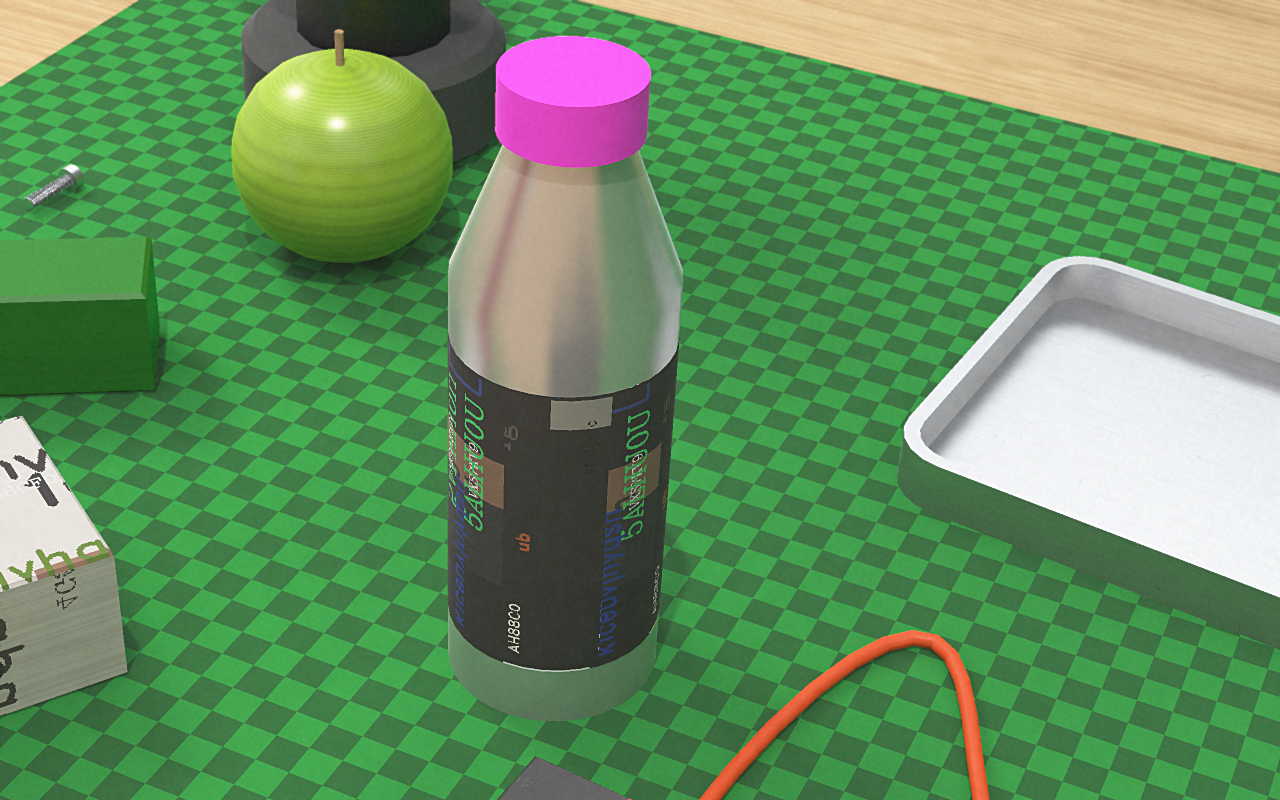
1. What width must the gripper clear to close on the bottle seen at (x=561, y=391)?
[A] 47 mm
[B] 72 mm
A
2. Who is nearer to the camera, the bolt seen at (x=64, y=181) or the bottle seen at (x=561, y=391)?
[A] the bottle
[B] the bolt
A
